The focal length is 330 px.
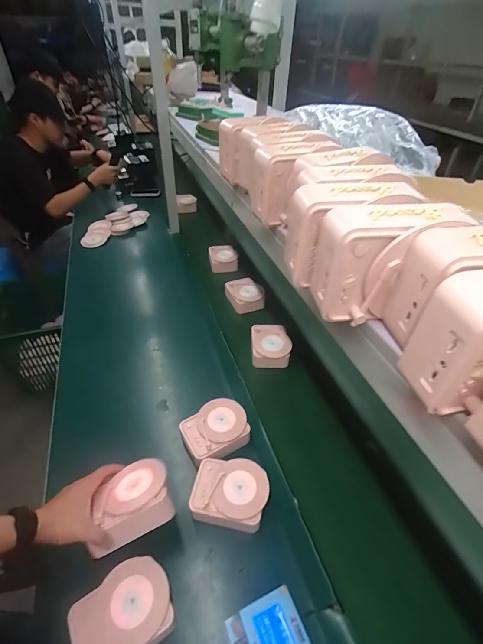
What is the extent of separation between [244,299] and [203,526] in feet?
2.089

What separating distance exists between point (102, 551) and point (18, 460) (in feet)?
4.147

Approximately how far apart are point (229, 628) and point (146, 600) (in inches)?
4.86

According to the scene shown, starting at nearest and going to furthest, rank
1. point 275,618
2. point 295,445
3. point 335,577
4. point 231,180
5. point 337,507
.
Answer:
point 275,618, point 231,180, point 335,577, point 337,507, point 295,445

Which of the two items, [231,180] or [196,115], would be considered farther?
[196,115]

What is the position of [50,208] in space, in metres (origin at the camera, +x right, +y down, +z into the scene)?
(-0.911, -0.542, 1.579)

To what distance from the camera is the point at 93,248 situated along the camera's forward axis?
1.383m

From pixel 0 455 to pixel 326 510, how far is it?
1.400m

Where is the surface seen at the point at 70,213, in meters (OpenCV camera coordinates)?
(-0.898, -0.570, 1.734)

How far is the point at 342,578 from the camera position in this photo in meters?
0.715

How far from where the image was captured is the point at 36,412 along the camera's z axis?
156.1 centimetres

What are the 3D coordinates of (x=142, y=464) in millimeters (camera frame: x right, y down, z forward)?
(-168, 242, 561)

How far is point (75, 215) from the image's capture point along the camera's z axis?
1763 millimetres

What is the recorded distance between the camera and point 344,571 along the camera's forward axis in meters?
0.722

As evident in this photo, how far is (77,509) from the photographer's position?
47.5 centimetres

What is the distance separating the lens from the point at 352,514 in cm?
77.8

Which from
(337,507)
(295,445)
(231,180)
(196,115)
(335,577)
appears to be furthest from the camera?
(196,115)

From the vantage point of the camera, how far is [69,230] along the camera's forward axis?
1784mm

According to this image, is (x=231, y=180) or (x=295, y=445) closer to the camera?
(x=231, y=180)

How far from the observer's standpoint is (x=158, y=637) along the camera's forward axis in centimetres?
45.0

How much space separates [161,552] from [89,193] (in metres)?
1.625

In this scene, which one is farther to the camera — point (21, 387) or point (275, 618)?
point (21, 387)

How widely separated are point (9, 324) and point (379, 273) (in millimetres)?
2099
